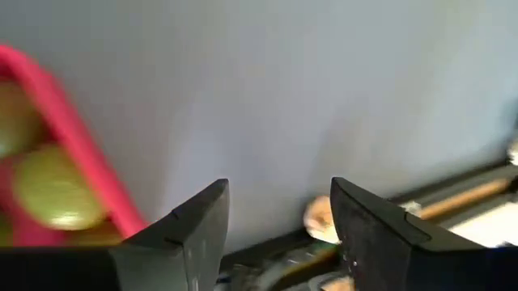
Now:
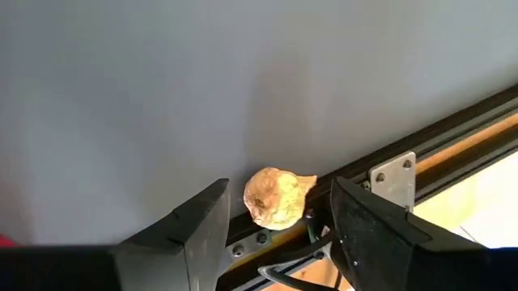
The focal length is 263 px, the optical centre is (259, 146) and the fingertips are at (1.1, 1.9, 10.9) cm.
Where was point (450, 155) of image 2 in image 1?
[444, 210]
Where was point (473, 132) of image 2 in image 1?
[460, 193]
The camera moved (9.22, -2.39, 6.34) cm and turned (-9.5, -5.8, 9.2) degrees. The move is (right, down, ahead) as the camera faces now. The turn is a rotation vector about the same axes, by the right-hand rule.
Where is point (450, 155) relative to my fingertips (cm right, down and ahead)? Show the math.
Match in image 1: (444, 210)
Lens distortion: small
Without the rotation = (444, 210) rotated by (9.5, 5.8, -9.2) degrees = (488, 134)
Disparity in x = 488 − 450 = 38 px
Pixels from centre = 488 − 259 = 229 px
Depth = (focal length × move right − pixels from centre × move ahead) / disparity = (263 × 9.22 − 229 × 6.34) / 38 = (2424.86 − 1451.86) / 38 = 973 / 38 = 25.6 cm
Right of the camera ≈ 18.8 cm
Down from the camera ≈ 0.9 cm
Offset = (right, down, depth) − fingertips = (18.8, 0.9, 25.6) − (1.1, 1.9, 10.9) = (17.7, -1.0, 14.7) cm
Is that point where the fingertips would close? no
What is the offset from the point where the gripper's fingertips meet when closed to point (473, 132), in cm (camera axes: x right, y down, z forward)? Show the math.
Match in image 1: (460, 193)
Lens distortion: small
Without the rotation = (460, 193) rotated by (9.5, 5.8, -9.2) degrees = (506, 114)
Disparity in x = 506 − 473 = 33 px
Pixels from centre = 506 − 259 = 247 px
Depth = (focal length × move right − pixels from centre × move ahead) / disparity = (263 × 9.22 − 247 × 6.34) / 33 = (2424.86 − 1565.98) / 33 = 858.88 / 33 = 26.0 cm
Right of the camera ≈ 21.4 cm
Down from the camera ≈ -1.3 cm
Offset = (right, down, depth) − fingertips = (21.4, -1.3, 26.0) − (1.1, 1.9, 10.9) = (20.3, -3.2, 15.1) cm
Is that point where the fingertips would close? no
